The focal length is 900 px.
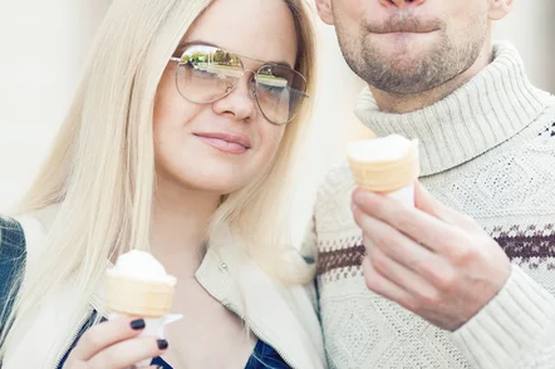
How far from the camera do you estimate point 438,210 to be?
7.20 ft

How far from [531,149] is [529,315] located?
765 millimetres

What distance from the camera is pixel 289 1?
123 inches

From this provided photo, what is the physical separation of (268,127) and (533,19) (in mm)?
6941

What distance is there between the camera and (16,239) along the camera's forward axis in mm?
2763

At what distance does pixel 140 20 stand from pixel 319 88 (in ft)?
2.50

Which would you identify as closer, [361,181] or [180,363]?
[361,181]

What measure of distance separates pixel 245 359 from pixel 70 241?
662mm

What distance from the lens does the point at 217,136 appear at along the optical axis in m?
2.89

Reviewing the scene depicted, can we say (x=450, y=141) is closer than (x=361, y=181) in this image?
No

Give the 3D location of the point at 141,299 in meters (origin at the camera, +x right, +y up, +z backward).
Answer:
(-0.32, -0.27, -2.13)

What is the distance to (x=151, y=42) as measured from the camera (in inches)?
113

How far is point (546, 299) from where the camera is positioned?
2.21 m

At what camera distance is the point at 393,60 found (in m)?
2.79

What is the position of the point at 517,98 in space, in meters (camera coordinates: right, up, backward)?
(0.76, 0.27, -2.86)

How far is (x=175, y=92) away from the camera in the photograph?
9.46 feet

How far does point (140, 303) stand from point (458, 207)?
114cm

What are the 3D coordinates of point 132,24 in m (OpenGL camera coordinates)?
(-0.47, 0.52, -2.92)

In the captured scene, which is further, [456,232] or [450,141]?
[450,141]

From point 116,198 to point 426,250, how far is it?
1.15m

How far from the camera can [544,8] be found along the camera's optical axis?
369 inches
